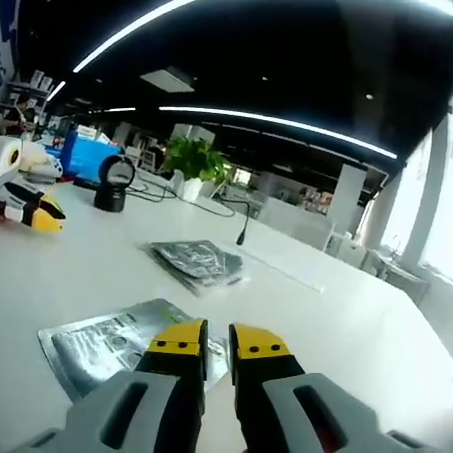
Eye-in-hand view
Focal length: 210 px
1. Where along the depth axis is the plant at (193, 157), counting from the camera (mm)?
945 mm
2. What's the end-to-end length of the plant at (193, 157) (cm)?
28.2 cm
